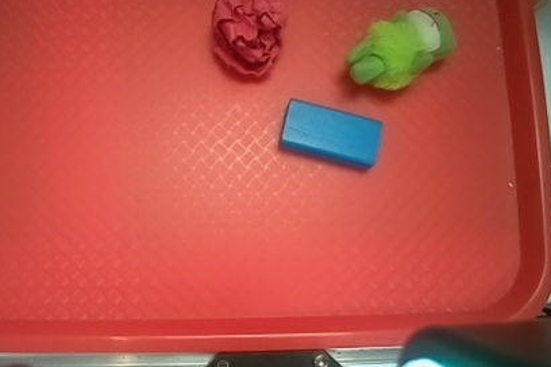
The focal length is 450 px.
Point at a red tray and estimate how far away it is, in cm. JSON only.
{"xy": [97, 285], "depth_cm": 29.1}
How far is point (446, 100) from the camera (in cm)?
30.1
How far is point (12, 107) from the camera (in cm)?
29.9
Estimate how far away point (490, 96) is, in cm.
30.2
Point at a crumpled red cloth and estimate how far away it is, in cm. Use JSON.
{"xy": [247, 34], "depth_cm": 27.1}
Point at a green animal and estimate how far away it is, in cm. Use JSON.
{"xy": [403, 47], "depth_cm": 27.0}
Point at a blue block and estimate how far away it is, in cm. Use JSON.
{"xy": [332, 132], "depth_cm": 28.5}
